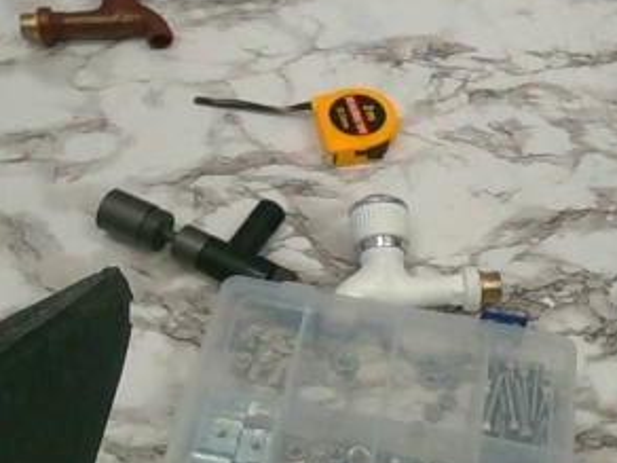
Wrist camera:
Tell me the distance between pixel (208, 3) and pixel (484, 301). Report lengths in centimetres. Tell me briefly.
Close to 34.6 centimeters.
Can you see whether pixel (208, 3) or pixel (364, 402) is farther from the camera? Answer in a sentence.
I'd go with pixel (208, 3).
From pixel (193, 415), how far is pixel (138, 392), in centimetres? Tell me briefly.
~6.5 centimeters
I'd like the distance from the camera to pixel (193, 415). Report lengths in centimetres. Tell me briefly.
Roughly 42.8 centimeters from the viewpoint.
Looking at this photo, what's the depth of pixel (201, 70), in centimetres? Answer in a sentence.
That's 63.1 centimeters.
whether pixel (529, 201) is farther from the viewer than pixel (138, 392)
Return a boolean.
true
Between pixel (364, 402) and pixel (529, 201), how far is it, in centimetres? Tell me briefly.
Roughly 20.5 centimeters.
